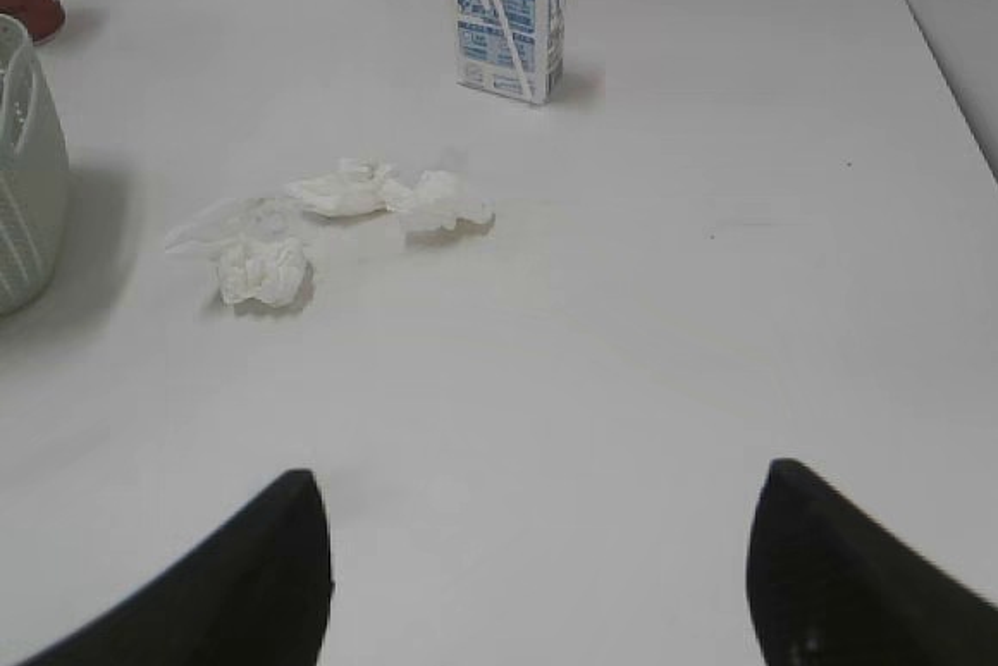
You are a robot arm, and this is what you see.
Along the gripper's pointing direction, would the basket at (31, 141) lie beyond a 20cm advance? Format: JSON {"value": true}
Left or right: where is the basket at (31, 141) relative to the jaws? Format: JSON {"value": "left"}
